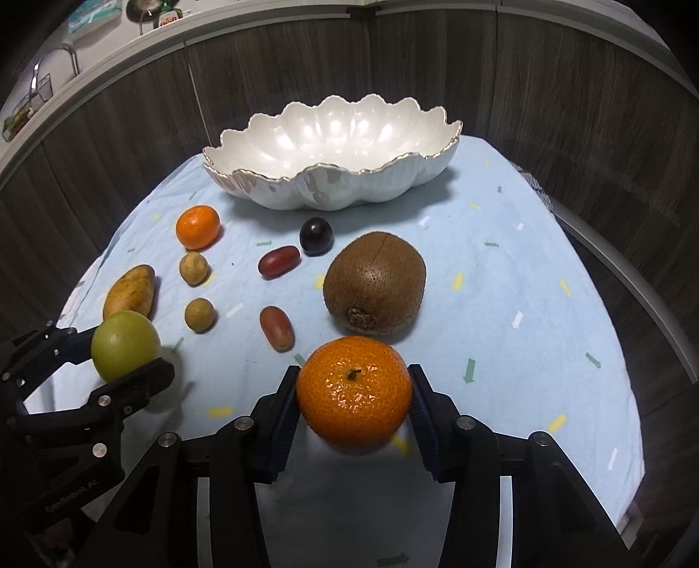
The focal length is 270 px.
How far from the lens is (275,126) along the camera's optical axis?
1.051ft

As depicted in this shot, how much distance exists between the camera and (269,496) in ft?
0.342

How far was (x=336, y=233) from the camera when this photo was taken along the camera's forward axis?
22.3 cm

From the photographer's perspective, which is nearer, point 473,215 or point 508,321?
point 508,321

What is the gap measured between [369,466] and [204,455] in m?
0.079

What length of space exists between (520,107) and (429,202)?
299 mm

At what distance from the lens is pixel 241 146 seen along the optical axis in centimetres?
28.8

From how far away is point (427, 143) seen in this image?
0.278m

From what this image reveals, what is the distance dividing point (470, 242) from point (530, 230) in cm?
7.2

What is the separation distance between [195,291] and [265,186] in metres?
0.102

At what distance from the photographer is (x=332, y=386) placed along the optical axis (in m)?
0.092

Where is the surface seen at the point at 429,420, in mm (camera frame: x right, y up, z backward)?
(24, -39, -80)

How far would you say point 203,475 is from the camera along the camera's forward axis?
0.061 meters

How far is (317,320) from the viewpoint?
0.556 feet

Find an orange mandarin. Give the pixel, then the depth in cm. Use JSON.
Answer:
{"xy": [355, 391], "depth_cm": 8.9}

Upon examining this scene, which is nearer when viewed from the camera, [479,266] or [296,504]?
[296,504]

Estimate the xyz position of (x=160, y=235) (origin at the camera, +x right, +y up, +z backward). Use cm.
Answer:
(-22.8, 7.9, -25.1)

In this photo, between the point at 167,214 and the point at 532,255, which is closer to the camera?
the point at 532,255
